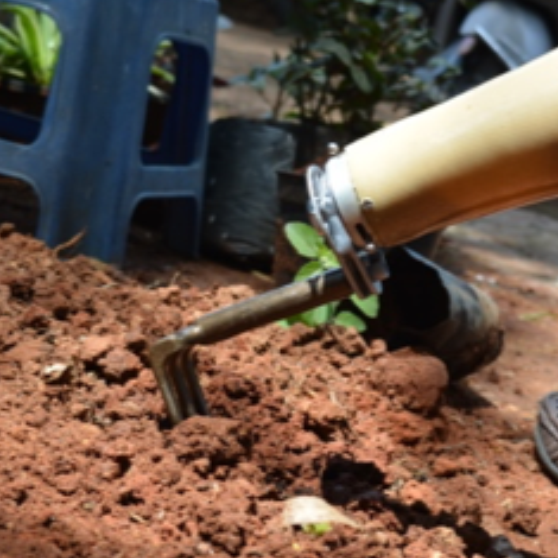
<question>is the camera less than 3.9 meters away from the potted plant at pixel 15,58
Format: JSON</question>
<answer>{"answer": true}</answer>
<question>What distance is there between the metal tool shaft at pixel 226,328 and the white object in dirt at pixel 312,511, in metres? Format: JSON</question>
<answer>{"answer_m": 0.115}</answer>
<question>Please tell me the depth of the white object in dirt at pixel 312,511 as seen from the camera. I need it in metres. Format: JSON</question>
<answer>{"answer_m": 1.024}</answer>
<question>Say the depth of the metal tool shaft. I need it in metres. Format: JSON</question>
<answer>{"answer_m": 1.033}</answer>
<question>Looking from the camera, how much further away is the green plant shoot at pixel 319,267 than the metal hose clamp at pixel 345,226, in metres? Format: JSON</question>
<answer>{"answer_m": 0.320}</answer>
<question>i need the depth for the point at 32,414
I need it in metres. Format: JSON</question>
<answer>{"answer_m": 1.056}</answer>
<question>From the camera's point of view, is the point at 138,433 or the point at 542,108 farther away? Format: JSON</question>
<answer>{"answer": "point at 138,433"}</answer>
